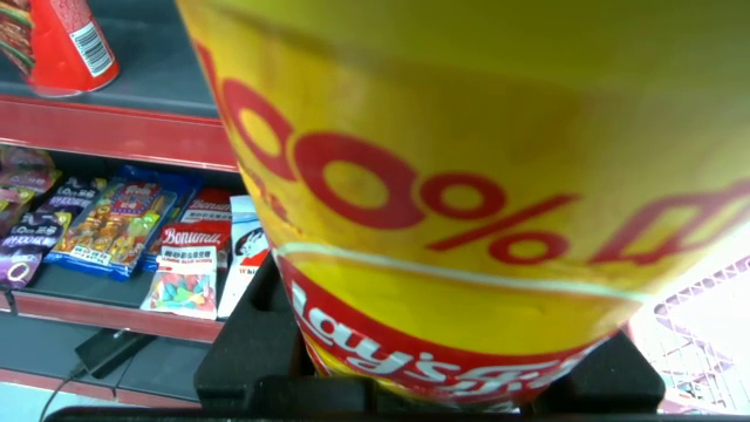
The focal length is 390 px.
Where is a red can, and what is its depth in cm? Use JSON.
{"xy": [53, 42], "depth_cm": 27.4}
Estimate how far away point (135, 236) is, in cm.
70.0
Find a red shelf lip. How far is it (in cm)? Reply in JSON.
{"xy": [155, 136], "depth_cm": 30.4}
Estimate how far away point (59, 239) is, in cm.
71.0
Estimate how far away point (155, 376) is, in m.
0.96
